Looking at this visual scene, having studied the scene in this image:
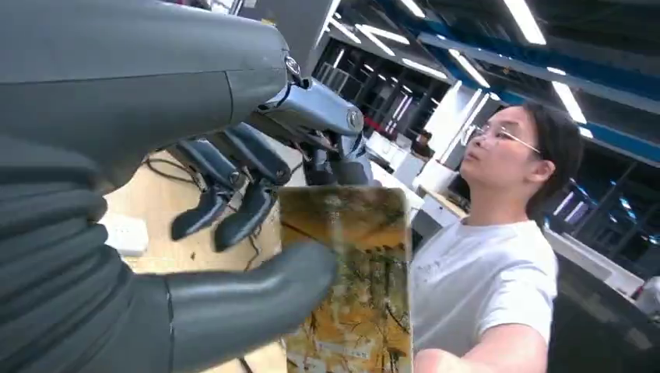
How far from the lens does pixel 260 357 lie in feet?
1.32

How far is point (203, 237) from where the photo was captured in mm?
543

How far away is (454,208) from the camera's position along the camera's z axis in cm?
251.3
